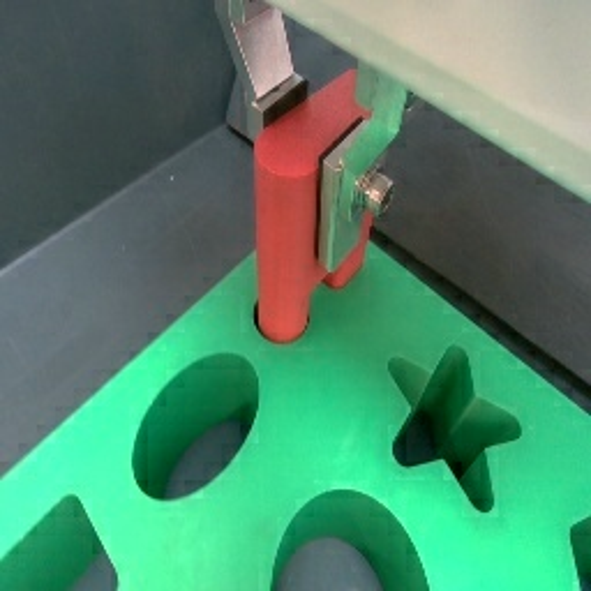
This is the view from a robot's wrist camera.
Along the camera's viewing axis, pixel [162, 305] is 23 cm out.
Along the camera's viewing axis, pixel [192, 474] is 18 cm out.
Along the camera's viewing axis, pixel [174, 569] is 12 cm out.
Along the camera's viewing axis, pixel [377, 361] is 16 cm out.
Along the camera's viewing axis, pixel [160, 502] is 13 cm out.
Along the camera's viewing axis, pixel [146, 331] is 22 cm out.
